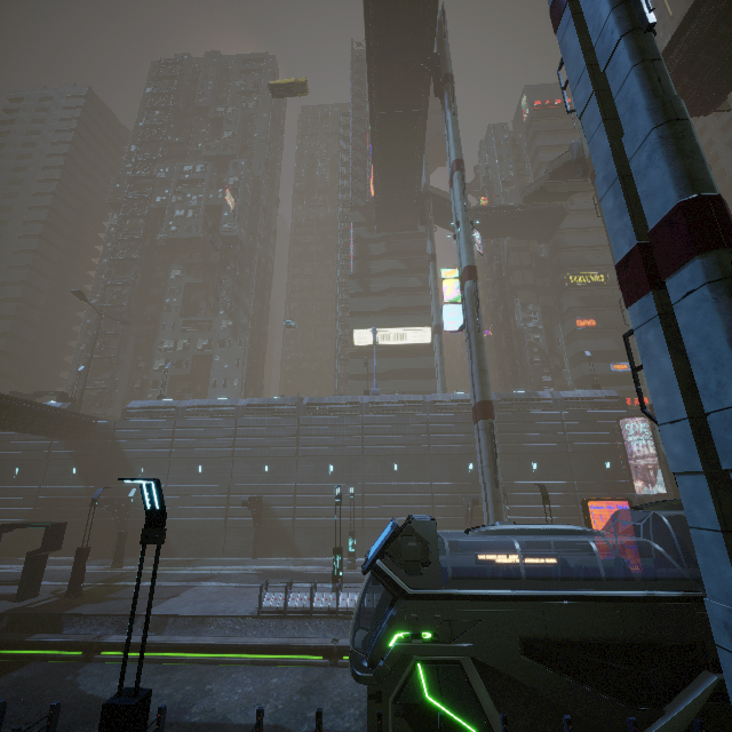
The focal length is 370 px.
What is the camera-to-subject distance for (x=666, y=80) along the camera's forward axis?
731 cm

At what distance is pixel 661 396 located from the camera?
703 cm

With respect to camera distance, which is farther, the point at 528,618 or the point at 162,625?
the point at 162,625

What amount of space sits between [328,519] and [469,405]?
16.4 metres

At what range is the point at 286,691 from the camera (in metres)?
12.5

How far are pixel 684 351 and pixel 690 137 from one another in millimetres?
3946

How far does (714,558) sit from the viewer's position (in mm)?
6031

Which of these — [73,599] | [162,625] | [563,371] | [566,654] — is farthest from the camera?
[563,371]

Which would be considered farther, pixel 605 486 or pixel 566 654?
pixel 605 486

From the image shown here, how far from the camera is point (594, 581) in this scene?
8.18 metres

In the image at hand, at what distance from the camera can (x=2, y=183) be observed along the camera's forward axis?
66.1 m

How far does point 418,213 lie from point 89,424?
4539 centimetres

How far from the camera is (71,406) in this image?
124 ft

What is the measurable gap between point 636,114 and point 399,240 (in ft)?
163

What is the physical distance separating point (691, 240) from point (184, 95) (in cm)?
8975

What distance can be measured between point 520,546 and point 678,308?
7.53 metres

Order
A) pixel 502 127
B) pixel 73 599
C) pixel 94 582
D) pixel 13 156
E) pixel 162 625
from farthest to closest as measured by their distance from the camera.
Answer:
pixel 13 156 → pixel 502 127 → pixel 94 582 → pixel 73 599 → pixel 162 625

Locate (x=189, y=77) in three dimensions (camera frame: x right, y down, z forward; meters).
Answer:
(-34.52, -56.42, 71.50)

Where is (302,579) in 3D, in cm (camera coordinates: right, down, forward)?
(-407, 1367, 2345)

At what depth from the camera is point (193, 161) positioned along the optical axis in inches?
2547

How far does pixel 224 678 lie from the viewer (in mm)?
13406

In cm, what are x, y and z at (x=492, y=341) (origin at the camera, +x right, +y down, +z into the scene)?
(2084, -405, 6034)

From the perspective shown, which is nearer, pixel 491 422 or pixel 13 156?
pixel 491 422
